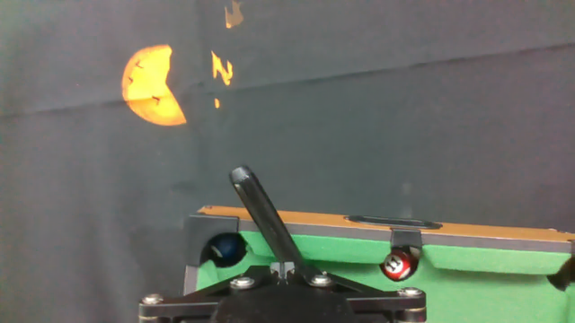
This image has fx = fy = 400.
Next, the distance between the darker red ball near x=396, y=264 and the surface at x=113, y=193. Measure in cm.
26.4 cm
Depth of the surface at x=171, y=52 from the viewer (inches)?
15.2 in
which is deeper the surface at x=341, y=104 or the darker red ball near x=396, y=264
the surface at x=341, y=104
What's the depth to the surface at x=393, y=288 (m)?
0.340 m
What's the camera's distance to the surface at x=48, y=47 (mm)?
379 mm
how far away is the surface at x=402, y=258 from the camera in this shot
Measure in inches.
13.5 in
